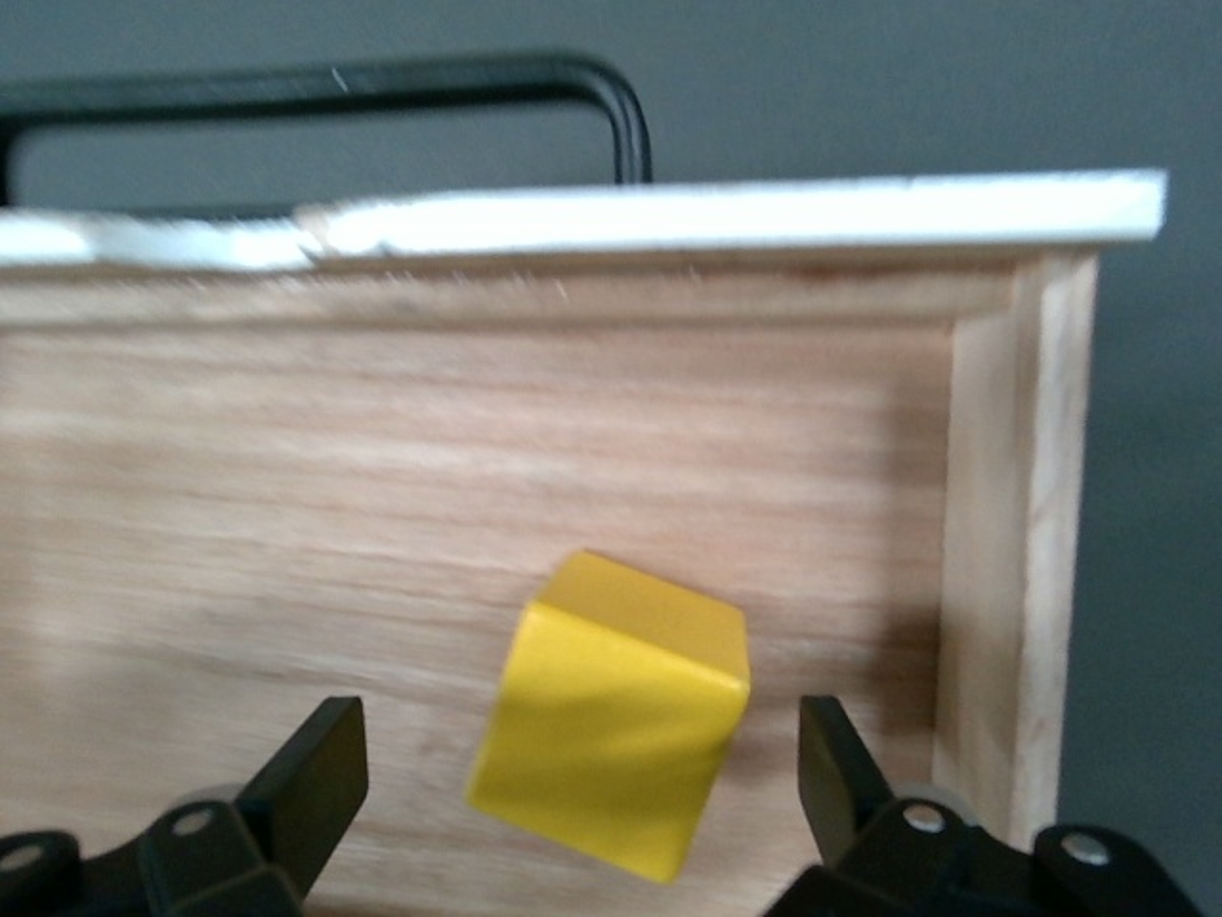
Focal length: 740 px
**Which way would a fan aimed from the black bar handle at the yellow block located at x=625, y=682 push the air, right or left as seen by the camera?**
right

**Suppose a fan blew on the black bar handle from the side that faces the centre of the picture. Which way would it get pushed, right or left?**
left

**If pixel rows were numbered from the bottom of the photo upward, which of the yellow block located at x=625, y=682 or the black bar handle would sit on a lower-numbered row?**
the yellow block

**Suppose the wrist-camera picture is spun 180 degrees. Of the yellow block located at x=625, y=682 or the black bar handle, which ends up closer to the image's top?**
the yellow block

